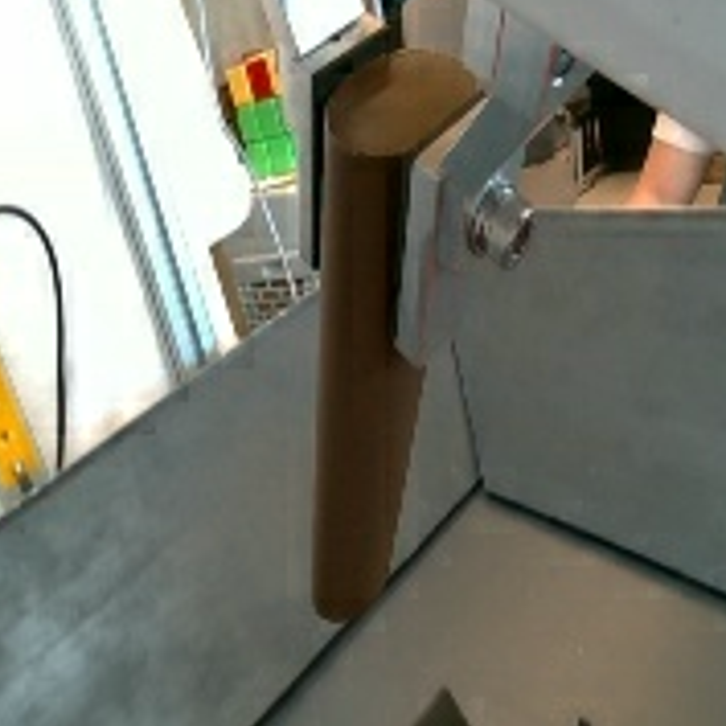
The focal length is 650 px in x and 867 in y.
<question>How far is pixel (116, 617) from where the picture was taken, in millimetres?</question>
<answer>451 mm</answer>
<question>Which lies at the greater depth: pixel (67, 424) or pixel (535, 84)?</question>
<answer>pixel (67, 424)</answer>
<question>In this picture, how far from the camera is pixel (445, 215), in millimetres?</question>
<answer>111 mm</answer>
<question>Can you see whether pixel (10, 84) or pixel (334, 96) is farther from the camera?</question>
<answer>pixel (10, 84)</answer>
<question>Tell me the distance from the viewpoint to pixel (330, 75). Use millimetres.</question>
<answer>127 mm</answer>
